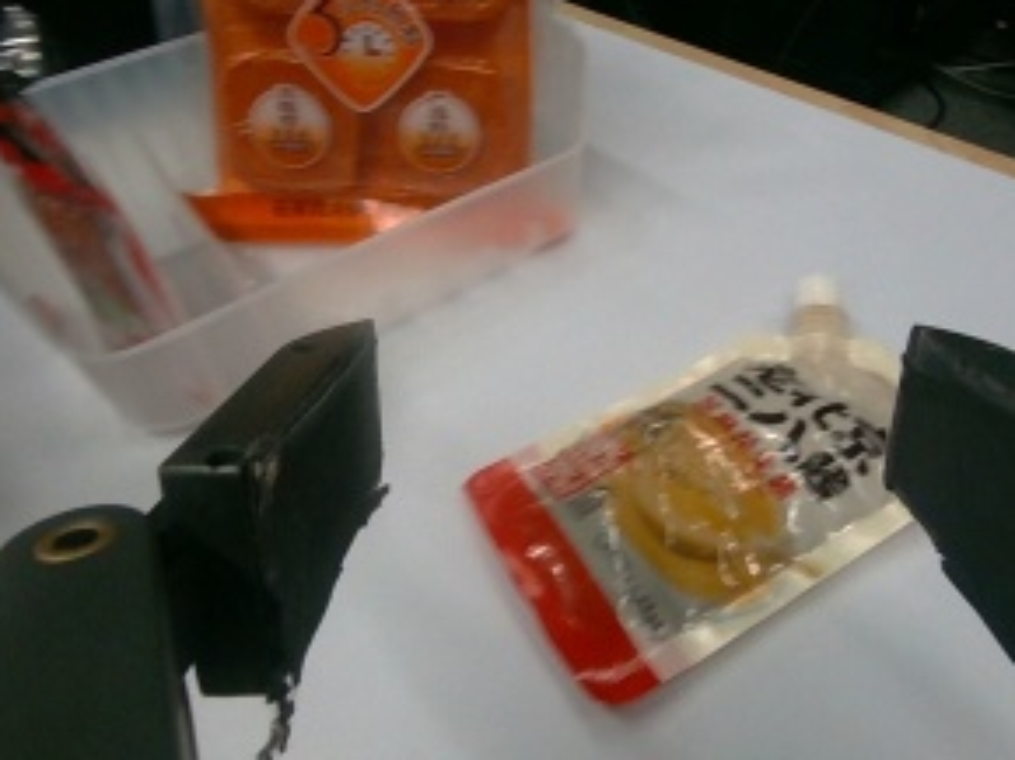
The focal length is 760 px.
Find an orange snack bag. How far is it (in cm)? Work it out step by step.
Position in the image: (365, 12)
Opposite edges: (215, 80), (530, 80)
Apparent size = 530 - 215 = 315 px
Real size ≈ 14.1 cm
Depth = focal length × real size / apparent size = 760 × 14.1 / 315 = 34.0 cm
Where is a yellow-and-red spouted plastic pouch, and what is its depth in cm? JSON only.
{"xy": [670, 520], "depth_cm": 23.5}
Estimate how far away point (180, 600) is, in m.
0.067
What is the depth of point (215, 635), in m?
0.069
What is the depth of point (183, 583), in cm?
6.7
